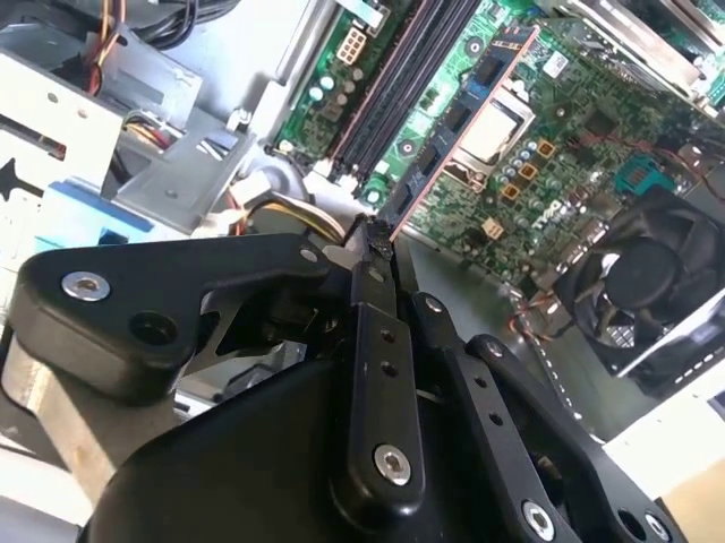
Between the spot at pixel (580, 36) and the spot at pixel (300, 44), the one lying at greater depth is the spot at pixel (300, 44).
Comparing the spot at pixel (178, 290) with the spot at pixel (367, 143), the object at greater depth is the spot at pixel (367, 143).
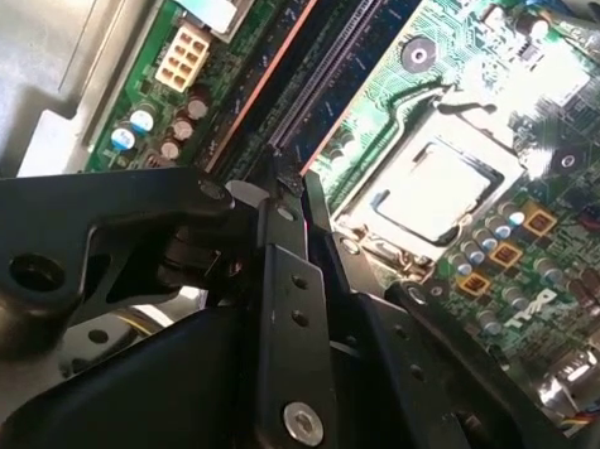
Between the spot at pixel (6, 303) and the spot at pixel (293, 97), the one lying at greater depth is the spot at pixel (293, 97).
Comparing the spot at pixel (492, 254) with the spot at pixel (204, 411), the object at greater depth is the spot at pixel (492, 254).
